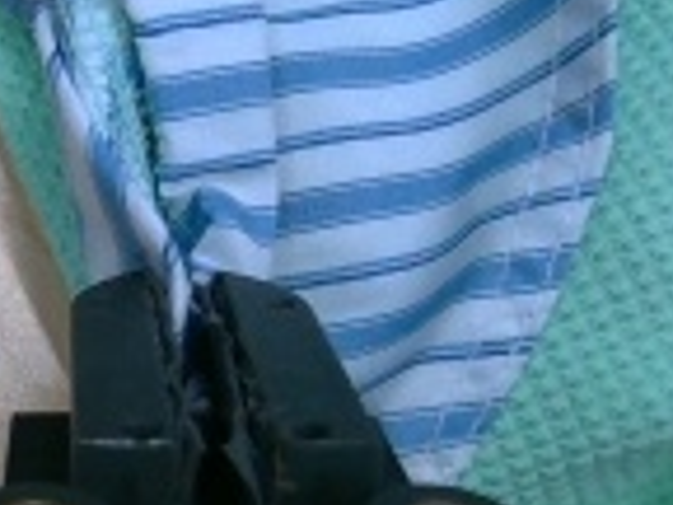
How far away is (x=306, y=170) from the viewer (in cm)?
11.4

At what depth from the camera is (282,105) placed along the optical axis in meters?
0.117

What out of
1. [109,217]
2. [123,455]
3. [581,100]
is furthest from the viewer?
[581,100]

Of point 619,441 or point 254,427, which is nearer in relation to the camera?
point 254,427

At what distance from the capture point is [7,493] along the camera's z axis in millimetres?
68

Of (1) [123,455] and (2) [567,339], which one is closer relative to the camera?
(1) [123,455]

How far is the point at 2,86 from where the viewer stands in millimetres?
122

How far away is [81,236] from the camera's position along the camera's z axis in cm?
11.0

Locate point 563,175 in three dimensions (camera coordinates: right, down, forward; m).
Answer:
(0.022, -0.008, 0.112)

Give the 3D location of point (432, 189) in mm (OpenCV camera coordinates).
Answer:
(10, -7, 119)

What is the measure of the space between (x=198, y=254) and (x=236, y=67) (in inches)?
0.80

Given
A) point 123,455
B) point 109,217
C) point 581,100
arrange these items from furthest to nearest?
point 581,100 > point 109,217 > point 123,455

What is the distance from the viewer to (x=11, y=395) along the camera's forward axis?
0.113m

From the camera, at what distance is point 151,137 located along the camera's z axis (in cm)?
10.1

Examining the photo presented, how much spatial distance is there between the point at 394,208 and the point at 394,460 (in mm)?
42

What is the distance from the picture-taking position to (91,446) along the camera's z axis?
7.2cm

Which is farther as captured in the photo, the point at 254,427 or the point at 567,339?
the point at 567,339

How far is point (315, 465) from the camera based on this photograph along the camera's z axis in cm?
7.4

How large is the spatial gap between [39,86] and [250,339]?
49 millimetres

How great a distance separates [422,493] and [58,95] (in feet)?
0.172

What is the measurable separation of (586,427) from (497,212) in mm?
24

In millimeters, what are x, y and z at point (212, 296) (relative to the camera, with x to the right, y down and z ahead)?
(-12, 4, 96)

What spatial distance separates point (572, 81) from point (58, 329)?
0.207 ft
